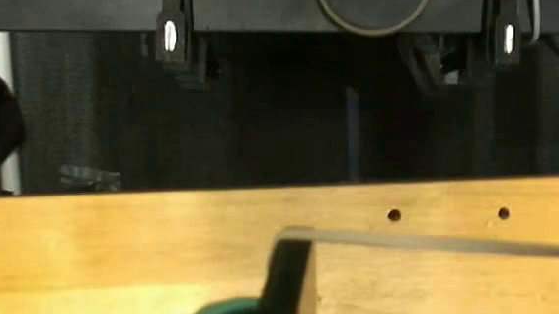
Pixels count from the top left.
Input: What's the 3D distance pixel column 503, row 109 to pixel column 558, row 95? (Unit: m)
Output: 0.13
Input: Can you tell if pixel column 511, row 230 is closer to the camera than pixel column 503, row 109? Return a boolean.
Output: true
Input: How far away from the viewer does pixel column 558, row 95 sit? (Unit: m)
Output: 1.49
